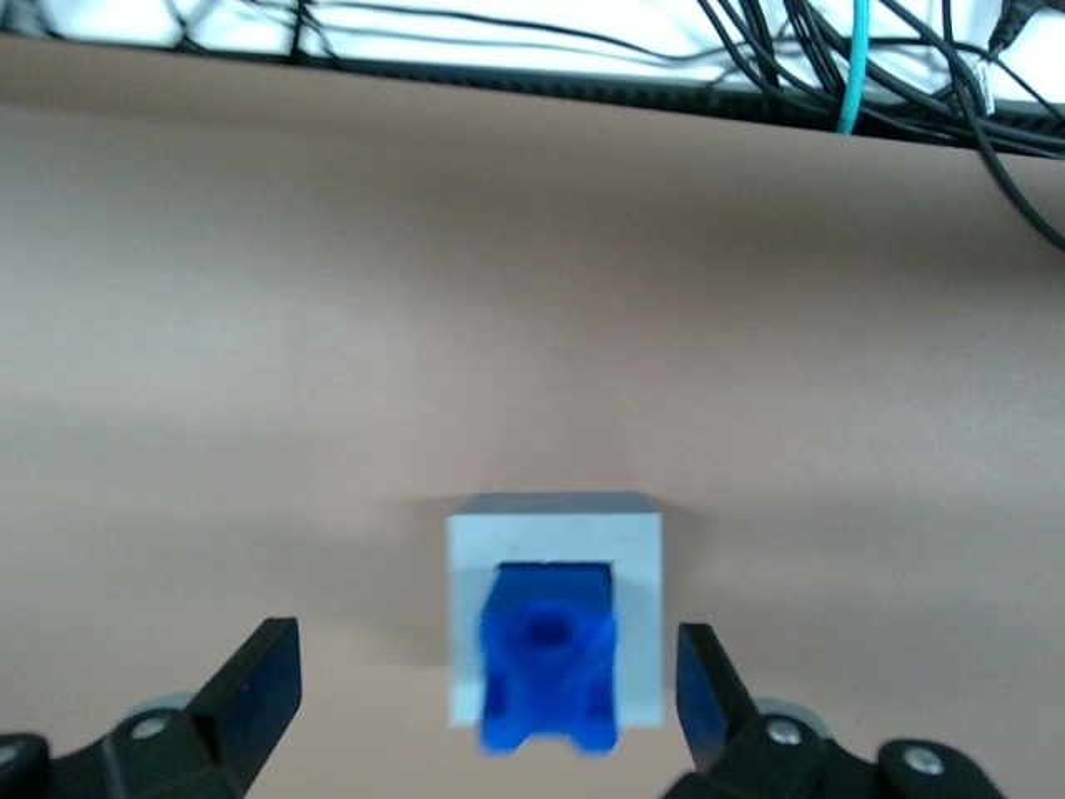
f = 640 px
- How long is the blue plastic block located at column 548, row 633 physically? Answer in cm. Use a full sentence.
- The estimated length of the blue plastic block located at column 548, row 633 is 6.5 cm.
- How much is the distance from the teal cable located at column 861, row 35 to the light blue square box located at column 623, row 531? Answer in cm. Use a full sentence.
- A string stretched from the teal cable located at column 861, row 35 to the light blue square box located at column 623, row 531 would measure 30.2 cm.
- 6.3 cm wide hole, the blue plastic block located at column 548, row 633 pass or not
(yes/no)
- Yes.
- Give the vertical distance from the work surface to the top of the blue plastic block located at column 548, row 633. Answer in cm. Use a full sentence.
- Measured up from the work surface, the highest point of the blue plastic block located at column 548, row 633 is at 14.5 cm.
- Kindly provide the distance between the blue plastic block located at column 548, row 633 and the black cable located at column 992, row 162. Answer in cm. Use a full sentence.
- Between the blue plastic block located at column 548, row 633 and the black cable located at column 992, row 162, the distance is 35.0 cm.
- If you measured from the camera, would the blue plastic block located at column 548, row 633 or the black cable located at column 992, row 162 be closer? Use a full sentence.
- In this photo, of the blue plastic block located at column 548, row 633 and the black cable located at column 992, row 162, the one closer to the camera is the blue plastic block.
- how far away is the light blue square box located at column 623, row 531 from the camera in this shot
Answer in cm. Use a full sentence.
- In this image, the depth of the light blue square box located at column 623, row 531 is roughly 27.9 cm.
